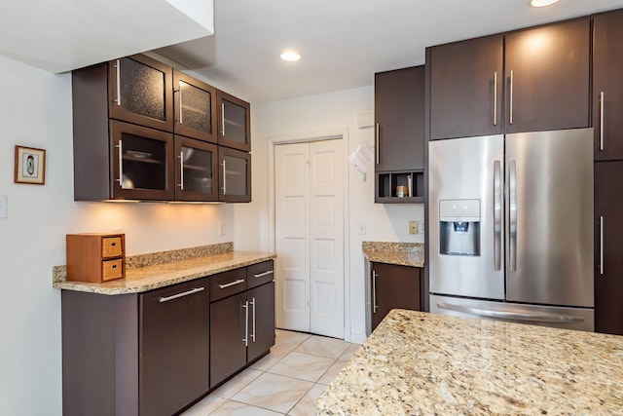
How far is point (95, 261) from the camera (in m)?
2.016
